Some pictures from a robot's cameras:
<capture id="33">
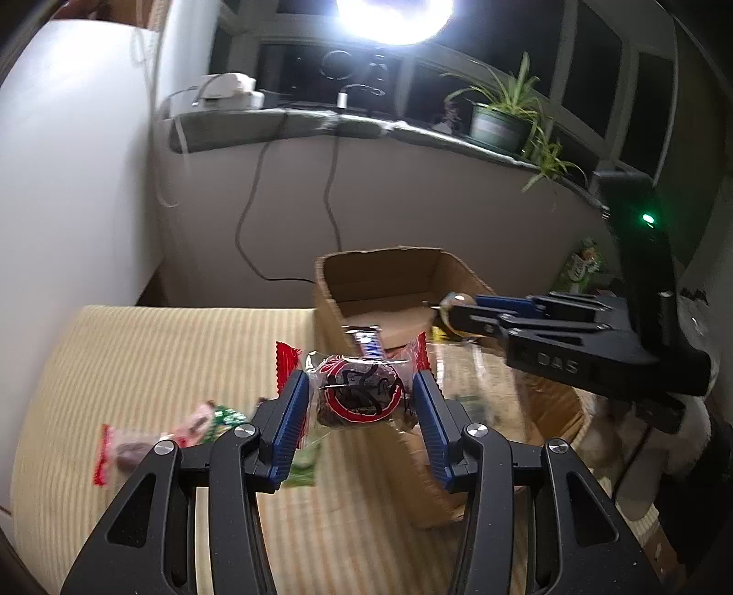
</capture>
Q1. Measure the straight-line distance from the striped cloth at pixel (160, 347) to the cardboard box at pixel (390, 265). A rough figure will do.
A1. 27 cm

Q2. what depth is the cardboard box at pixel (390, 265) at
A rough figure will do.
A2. 32 cm

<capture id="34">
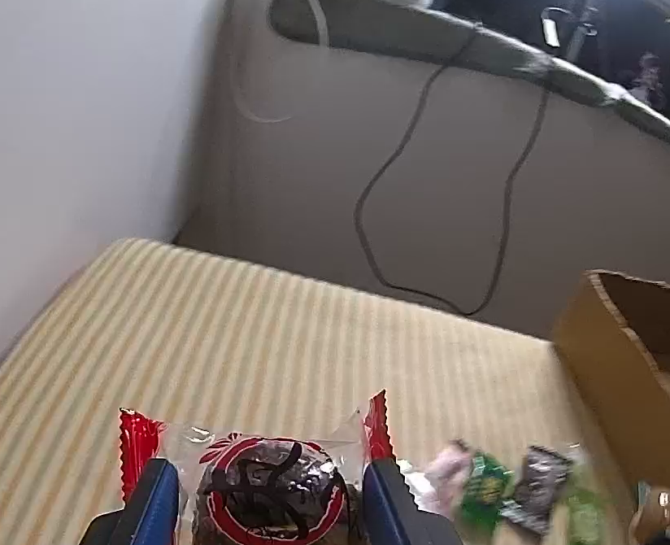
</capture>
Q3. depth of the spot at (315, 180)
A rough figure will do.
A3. 62 cm

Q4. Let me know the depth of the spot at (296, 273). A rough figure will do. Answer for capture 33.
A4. 63 cm

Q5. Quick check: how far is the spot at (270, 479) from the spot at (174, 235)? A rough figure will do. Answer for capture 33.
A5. 62 cm

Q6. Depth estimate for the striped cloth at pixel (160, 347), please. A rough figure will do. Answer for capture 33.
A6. 22 cm

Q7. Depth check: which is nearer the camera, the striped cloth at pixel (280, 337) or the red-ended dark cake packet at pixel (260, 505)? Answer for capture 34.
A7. the red-ended dark cake packet

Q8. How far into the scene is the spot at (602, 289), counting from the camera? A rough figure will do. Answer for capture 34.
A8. 31 cm

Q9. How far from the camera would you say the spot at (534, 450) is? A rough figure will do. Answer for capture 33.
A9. 7 cm

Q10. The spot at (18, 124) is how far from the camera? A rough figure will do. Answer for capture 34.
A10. 21 cm

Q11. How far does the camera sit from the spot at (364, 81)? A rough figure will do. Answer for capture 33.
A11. 49 cm

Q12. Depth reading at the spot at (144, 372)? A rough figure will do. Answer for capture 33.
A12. 20 cm

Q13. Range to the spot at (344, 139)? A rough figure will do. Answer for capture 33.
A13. 46 cm

